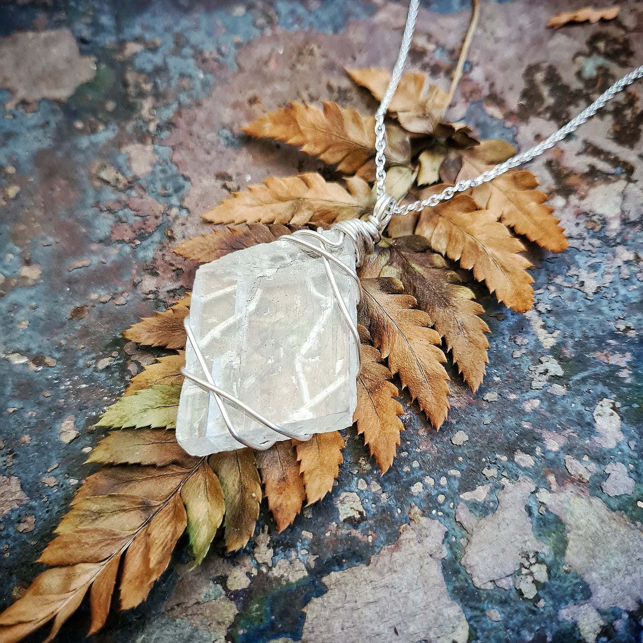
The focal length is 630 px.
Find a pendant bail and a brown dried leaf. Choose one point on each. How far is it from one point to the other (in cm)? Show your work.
Pendant bail: pixel (382, 212), depth ≈ 8.9 cm
Brown dried leaf: pixel (293, 202), depth ≈ 9.0 cm
Difference in the image plane ≈ 1.3 cm
Depth difference = 9.0 - 8.9 = 0.1 cm
Straight-line distance = √(difference in the image plane² + depth difference²) = √(1.3² + 0.1²) = 1.3 cm
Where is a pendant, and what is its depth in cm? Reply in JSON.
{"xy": [274, 340], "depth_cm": 7.5}
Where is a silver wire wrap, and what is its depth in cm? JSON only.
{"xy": [362, 248], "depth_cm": 8.7}
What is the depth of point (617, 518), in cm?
7.5
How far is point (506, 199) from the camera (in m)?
0.091
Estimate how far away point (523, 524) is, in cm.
7.5
